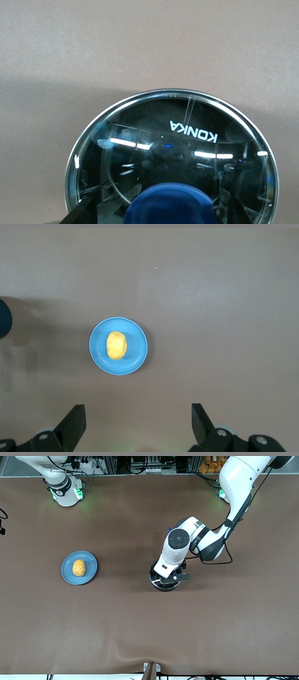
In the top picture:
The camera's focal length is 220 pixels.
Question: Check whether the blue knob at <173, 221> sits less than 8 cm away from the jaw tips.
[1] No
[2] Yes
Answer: 2

